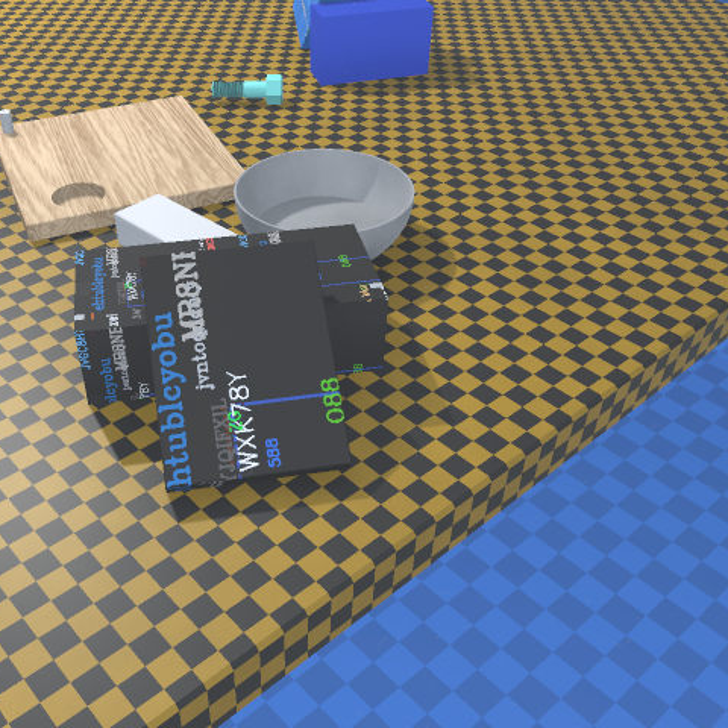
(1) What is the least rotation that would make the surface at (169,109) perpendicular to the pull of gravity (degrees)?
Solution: 0°
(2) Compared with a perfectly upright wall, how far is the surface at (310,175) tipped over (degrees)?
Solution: 22°
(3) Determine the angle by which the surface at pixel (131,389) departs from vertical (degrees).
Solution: 0°
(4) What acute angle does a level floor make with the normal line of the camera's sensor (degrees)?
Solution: 39°
